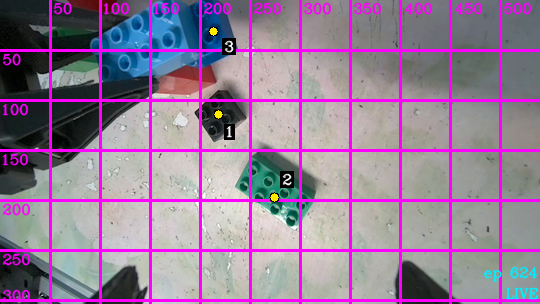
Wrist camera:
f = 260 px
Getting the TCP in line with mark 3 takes 3.1 cm to the left and 6.4 cm up.
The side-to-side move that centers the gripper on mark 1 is 3.9 cm to the left.
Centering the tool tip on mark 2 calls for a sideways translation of 1.0 cm to the right.
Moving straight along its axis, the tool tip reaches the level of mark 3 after 10.4 cm.
